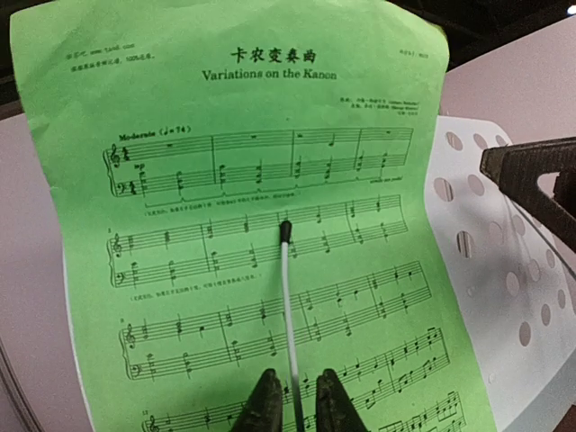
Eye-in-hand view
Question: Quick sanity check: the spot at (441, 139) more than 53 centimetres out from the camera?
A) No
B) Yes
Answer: A)

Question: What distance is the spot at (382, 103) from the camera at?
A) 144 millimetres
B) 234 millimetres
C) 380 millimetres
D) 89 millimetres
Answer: A)

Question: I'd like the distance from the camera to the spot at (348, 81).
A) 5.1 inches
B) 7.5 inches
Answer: A)

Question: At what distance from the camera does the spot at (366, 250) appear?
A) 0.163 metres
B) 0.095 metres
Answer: A)

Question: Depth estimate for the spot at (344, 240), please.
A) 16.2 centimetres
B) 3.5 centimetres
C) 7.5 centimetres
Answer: A)

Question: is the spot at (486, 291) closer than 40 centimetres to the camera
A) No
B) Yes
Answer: B)

